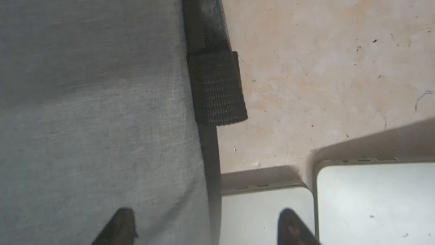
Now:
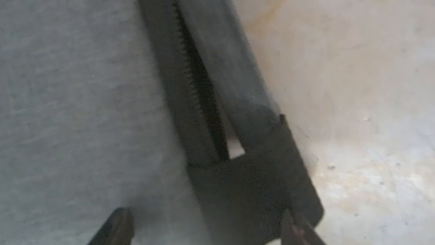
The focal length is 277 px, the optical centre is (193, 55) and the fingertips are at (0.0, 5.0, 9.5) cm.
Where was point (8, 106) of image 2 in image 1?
out of view
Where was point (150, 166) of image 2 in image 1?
[167, 49]
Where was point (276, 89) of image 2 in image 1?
[229, 29]
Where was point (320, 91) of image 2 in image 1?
[251, 33]
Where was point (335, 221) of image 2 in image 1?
[254, 117]
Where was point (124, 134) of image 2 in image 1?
[155, 24]
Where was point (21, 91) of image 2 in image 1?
out of view
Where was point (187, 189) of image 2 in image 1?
[185, 70]
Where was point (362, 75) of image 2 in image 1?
[272, 25]
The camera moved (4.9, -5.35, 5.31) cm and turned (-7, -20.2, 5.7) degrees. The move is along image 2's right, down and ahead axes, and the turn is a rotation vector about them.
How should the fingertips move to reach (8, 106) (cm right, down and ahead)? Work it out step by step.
Match in image 1: out of view, so can't triangulate
Depth ≈ 8.9 cm
Right of the camera = (x − centre x) × depth / focal length = (8 − 193) × 8.9 / 277 = -5.9 cm
Down from the camera = (y − centre y) × depth / focal length = (106 − 55) × 8.9 / 277 = 1.6 cm
Offset = (right, down, depth) − fingertips = (-5.9, 1.6, 8.9) − (0.0, 5.0, 9.5) = (-5.9, -3.4, -0.6) cm
Would closing now pinch that exact spot? no
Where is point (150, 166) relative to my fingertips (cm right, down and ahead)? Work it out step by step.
Match in image 1: (167, 49)
Lens distortion: small
With the camera's turn undone = (167, 49) rotated by (7, 20.2, -5.7) degrees = (264, 12)
Parallax in y = 12 − 166 = -154 px
Pixels from centre = 12 − 55 = -43 px
Depth = (focal length × move down − pixels from centre × move ahead) / parallax = (277 × (-5.35) − (-43) × 5.31) / (-154) = (-1481.95 − (-228.33)) / (-154) = -1253.62 / (-154) = 8.1 cm
Right of the camera ≈ -1.3 cm
Down from the camera ≈ 3.0 cm
Offset = (right, down, depth) − fingertips = (-1.3, 3.0, 8.1) − (0.0, 5.0, 9.5) = (-1.3, -2.0, -1.4) cm
Would closing now pinch that exact spot? no
